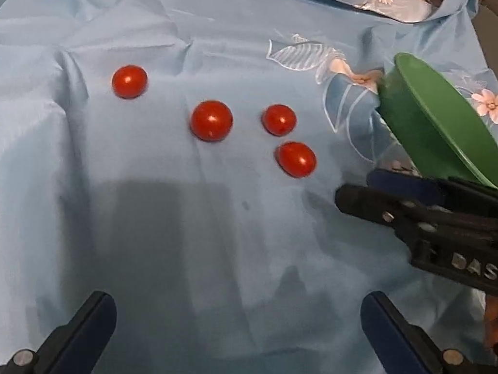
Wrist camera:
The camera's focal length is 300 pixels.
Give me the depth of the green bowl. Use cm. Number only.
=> 20.8
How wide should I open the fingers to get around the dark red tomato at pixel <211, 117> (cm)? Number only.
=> 3.0
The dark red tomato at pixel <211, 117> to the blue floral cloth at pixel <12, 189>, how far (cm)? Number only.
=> 14.1
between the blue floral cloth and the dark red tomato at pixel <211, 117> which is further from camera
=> dark red tomato
